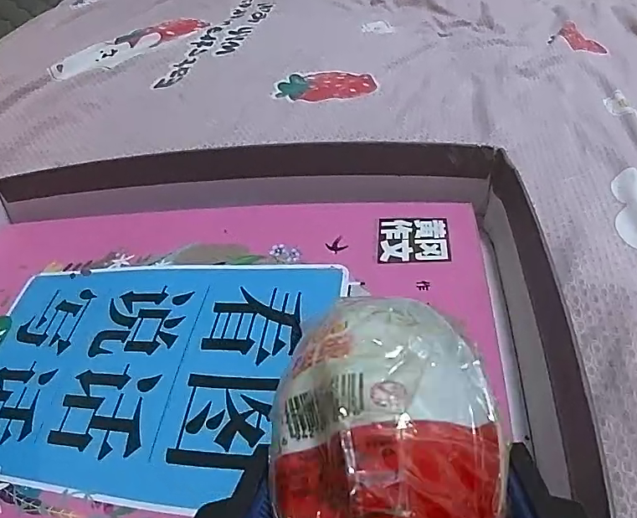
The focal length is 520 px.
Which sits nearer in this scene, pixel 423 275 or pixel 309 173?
pixel 423 275

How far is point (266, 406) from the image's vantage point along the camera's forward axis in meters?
0.166

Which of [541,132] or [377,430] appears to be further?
[541,132]

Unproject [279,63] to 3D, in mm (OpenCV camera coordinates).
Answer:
(-37, -169, 422)

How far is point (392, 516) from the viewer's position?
76 millimetres

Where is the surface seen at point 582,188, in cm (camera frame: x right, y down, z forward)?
(14.4, -4.3, 25.7)

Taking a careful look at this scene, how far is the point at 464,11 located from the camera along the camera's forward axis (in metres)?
0.518

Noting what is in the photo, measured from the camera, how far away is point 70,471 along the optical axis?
150 mm

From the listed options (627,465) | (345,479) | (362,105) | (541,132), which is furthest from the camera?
(362,105)

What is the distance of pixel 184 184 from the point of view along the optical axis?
0.881 feet

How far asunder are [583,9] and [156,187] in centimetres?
56.1

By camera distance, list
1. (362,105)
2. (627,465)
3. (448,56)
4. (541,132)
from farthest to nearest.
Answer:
(448,56) → (362,105) → (541,132) → (627,465)

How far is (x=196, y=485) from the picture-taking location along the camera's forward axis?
0.475 ft

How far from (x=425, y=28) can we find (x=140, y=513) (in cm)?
49.1

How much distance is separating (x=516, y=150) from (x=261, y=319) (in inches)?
7.64

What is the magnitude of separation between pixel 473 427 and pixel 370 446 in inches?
0.78

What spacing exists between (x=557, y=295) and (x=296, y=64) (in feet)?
1.098

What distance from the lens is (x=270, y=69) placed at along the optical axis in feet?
1.352

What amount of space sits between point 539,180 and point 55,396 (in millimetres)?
261

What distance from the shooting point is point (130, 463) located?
152 mm

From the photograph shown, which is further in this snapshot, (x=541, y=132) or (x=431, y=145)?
(x=541, y=132)

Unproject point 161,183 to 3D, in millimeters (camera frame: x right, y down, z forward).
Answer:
(-86, -42, 270)

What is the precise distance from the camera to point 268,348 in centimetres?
18.7
